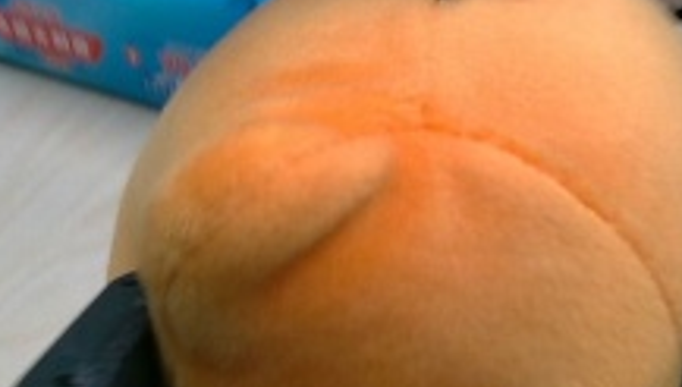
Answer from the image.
(1) what depth is point (535,73) at
Measure in inches.
Solution: 2.9
(2) what depth is point (620,11) at
Measure in inches.
Solution: 3.4
(3) what depth is point (407,281) at
Measure in inches.
Solution: 2.6
(4) what depth is point (221,375) at
Measure in inches.
Solution: 2.8
(5) what depth is point (312,184) at
Measure in inches.
Solution: 2.6
